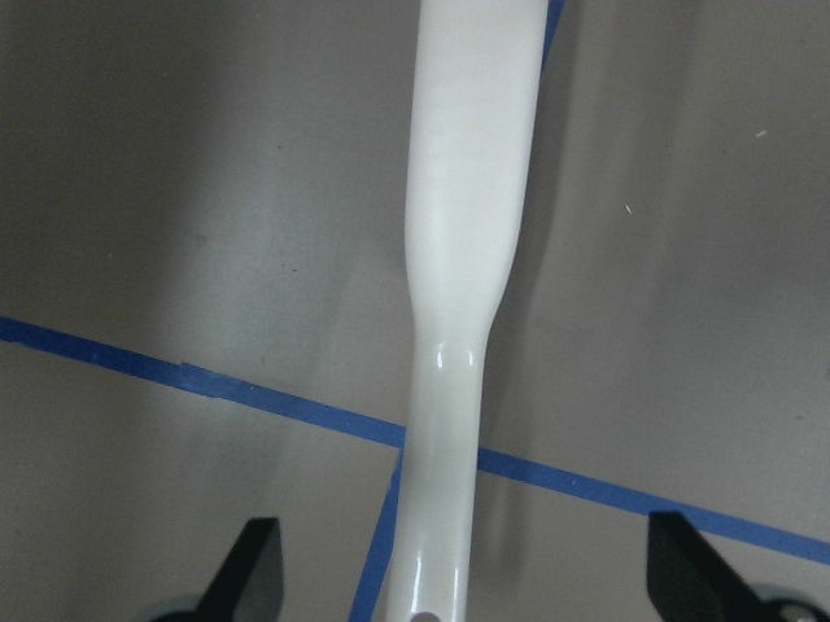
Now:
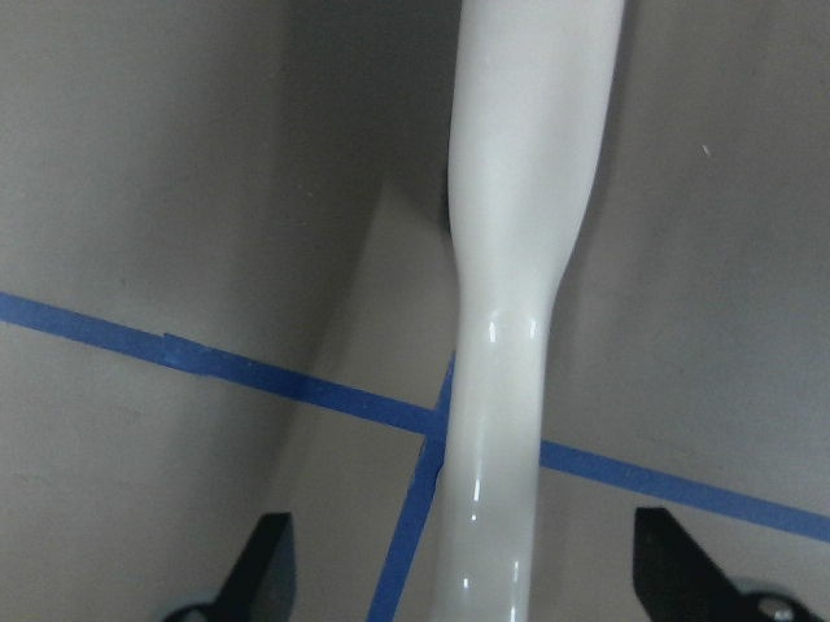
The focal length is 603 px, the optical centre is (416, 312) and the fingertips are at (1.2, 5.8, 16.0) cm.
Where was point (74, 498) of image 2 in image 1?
[102, 503]
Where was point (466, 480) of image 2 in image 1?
[416, 486]
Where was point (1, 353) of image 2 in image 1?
[50, 380]
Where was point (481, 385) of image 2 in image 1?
[429, 407]
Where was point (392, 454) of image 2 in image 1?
[372, 465]
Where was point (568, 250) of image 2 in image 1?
[498, 297]
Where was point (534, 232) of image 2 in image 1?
[469, 283]
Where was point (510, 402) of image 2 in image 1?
[452, 422]
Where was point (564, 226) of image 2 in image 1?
[493, 278]
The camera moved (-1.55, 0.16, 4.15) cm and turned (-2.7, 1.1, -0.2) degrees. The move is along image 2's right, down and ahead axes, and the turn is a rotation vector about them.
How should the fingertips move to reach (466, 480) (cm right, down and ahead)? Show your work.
Same point in image 1: (416, 486)
Lens distortion: small
Without the rotation = (416, 486) rotated by (2.7, -1.1, 0.2) degrees = (404, 456)
Shift in x = 404 - 466 = -62 px
Pixels from centre = 404 - 416 = -12 px
Depth = (focal length × move right - pixels from centre × move ahead) / shift = (603 × (-1.55) - (-12) × 4.15) / (-62) = (-934.65 - (-49.8)) / (-62) = -884.85 / (-62) = 14.3 cm
Right of the camera = (x - centre x) × depth / focal length = (466 - 416) × 14.3 / 603 = 1.2 cm
Down from the camera = (y - centre y) × depth / focal length = (480 - 312) × 14.3 / 603 = 4.0 cm
Offset = (right, down, depth) - fingertips = (1.2, 4.0, 14.3) - (1.2, 5.8, 16.0) = (0.0, -1.8, -1.7) cm
Is that point where the fingertips would close? no
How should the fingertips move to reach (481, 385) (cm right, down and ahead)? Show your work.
Same point in image 1: (429, 407)
Lens distortion: small
Without the rotation = (429, 407) rotated by (2.7, -1.1, 0.2) degrees = (417, 378)
Shift in x = 417 - 481 = -64 px
Pixels from centre = 417 - 416 = 1 px
Depth = (focal length × move right - pixels from centre × move ahead) / shift = (603 × (-1.55) - 1 × 4.15) / (-64) = (-934.65 - 4.15) / (-64) = -938.8 / (-64) = 14.7 cm
Right of the camera = (x - centre x) × depth / focal length = (481 - 416) × 14.7 / 603 = 1.6 cm
Down from the camera = (y - centre y) × depth / focal length = (385 - 312) × 14.7 / 603 = 1.8 cm
Offset = (right, down, depth) - fingertips = (1.6, 1.8, 14.7) - (1.2, 5.8, 16.0) = (0.4, -4.0, -1.3) cm
Is that point where the fingertips would close? no
